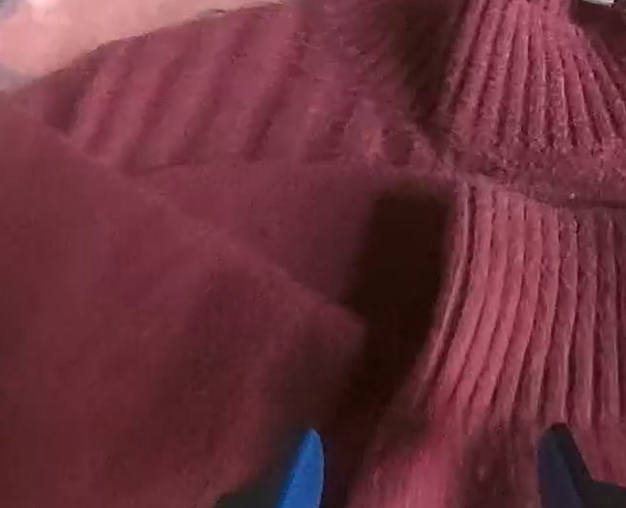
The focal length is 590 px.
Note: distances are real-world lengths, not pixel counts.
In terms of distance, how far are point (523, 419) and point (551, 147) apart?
8.9cm

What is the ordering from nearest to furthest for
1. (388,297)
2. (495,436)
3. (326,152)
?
(495,436)
(388,297)
(326,152)

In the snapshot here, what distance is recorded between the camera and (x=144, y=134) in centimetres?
22.3

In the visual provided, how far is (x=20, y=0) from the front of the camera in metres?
0.34

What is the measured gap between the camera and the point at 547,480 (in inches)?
3.96

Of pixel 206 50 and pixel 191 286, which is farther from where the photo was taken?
pixel 206 50

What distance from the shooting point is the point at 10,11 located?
1.107 feet

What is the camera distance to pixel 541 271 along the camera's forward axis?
14.3cm

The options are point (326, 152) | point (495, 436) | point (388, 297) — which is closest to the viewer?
point (495, 436)

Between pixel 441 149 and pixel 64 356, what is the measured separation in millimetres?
141

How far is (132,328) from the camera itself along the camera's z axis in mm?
181

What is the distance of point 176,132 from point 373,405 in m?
0.13

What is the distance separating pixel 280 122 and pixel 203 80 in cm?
4.3

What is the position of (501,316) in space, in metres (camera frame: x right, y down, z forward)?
(0.046, 0.015, 0.139)

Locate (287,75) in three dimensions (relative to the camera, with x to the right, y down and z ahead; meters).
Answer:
(-0.011, -0.067, 0.216)

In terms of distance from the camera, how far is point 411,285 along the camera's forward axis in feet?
0.52

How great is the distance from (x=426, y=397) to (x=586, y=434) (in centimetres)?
4.0

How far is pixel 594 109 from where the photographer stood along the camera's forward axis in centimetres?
17.4

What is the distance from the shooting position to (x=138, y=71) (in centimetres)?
23.6

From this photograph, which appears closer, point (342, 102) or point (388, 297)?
point (388, 297)

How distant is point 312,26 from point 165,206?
9.0 cm

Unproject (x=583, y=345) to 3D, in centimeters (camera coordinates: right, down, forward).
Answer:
(6.5, 2.2, 13.2)

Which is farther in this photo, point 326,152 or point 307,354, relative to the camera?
point 326,152
